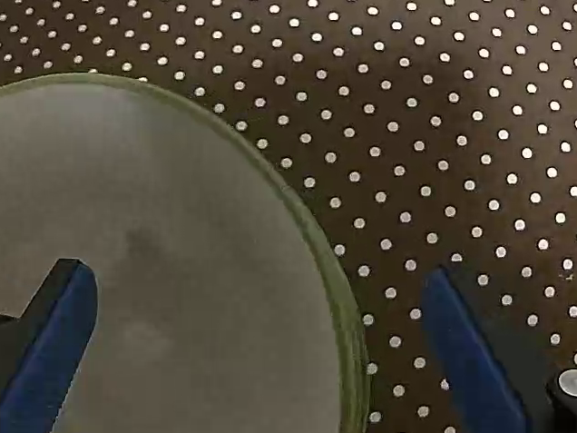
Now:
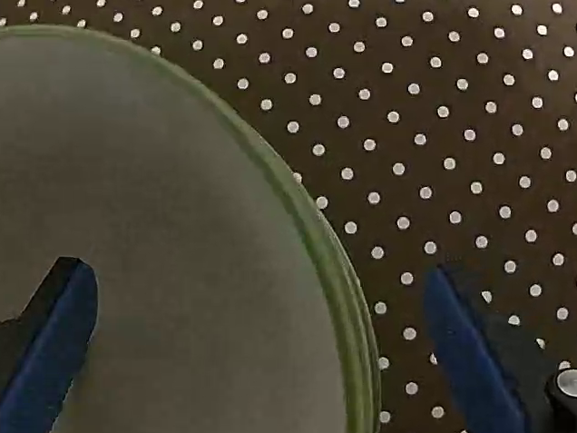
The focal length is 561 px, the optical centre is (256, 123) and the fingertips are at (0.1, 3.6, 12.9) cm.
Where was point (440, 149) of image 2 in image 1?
[417, 179]
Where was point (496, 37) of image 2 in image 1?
[466, 78]
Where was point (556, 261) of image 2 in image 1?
[525, 274]
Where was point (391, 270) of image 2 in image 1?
[376, 285]
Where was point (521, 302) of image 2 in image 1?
[496, 311]
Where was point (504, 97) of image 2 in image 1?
[474, 131]
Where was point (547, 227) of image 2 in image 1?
[515, 244]
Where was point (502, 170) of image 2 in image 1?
[473, 195]
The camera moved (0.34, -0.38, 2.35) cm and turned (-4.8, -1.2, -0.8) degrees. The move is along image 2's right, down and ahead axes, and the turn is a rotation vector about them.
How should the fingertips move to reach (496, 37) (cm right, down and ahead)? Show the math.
Match in image 1: (466, 78)
Lens distortion: too large to triangulate
Depth by eye ≈ 17.6 cm
Right of the camera ≈ 8.1 cm
Down from the camera ≈ -2.9 cm
Offset = (right, down, depth) − fingertips = (8.1, -2.9, 17.6) − (0.1, 3.6, 12.9) = (8.0, -6.5, 4.7) cm
Is that point where the fingertips would close? no
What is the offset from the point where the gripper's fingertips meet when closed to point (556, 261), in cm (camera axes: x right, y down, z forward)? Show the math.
Match in image 1: (525, 274)
Lens distortion: significant, but it mostly cancels in the depth
Corrected for the turn = (525, 274) rotated by (4.8, 1.2, 0.8) degrees = (532, 230)
Parallax in y = 230 − 261 = -31 px
Pixels from centre = 230 − 123 = 107 px
Depth = (focal length × move down − pixels from centre × move ahead) / parallax = (561 × (-0.38) − 107 × 2.35) / (-31) = (-213.18 − 251.45) / (-31) = -464.63 / (-31) = 15.0 cm
Right of the camera ≈ 9.2 cm
Down from the camera ≈ 4.2 cm
Offset = (right, down, depth) − fingertips = (9.2, 4.2, 15.0) − (0.1, 3.6, 12.9) = (9.1, 0.6, 2.1) cm
Is that point where the fingertips would close? no
